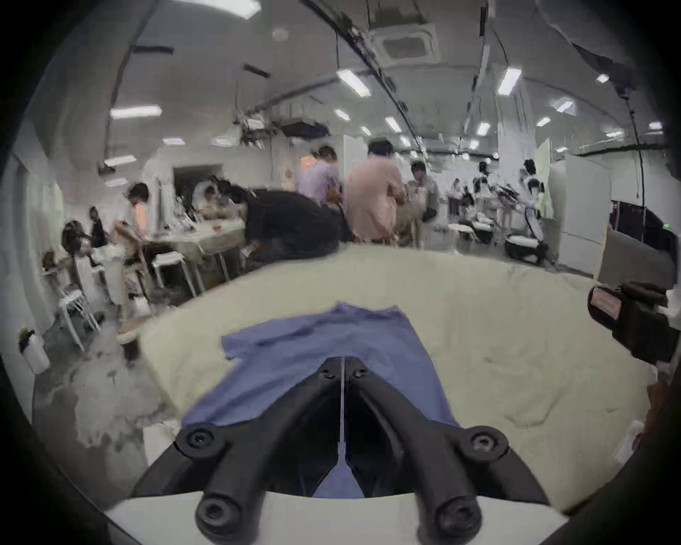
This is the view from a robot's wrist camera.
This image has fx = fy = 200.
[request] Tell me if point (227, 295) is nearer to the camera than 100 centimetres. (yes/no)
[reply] yes
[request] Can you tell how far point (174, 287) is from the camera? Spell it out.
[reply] one hundred fifty-one centimetres
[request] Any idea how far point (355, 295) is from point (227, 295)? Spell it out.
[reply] forty-six centimetres
